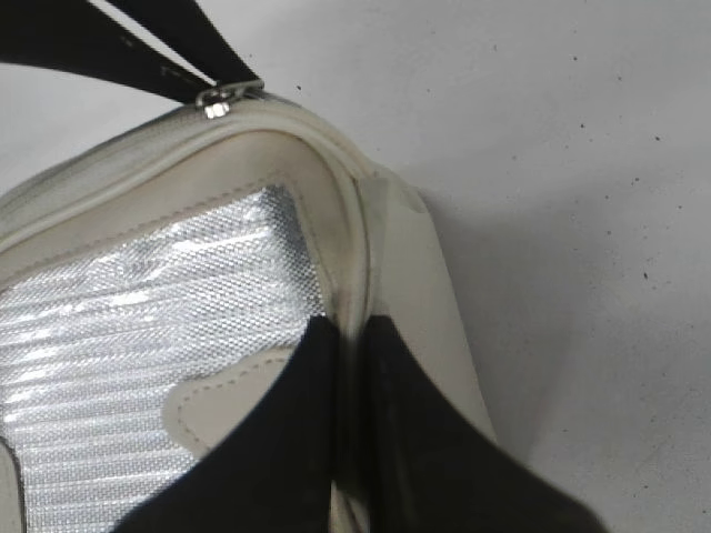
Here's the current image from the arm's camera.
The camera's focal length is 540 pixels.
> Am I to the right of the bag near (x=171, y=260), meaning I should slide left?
yep
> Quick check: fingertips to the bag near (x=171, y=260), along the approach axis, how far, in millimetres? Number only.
41
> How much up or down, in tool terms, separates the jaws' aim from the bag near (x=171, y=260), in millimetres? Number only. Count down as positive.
-5
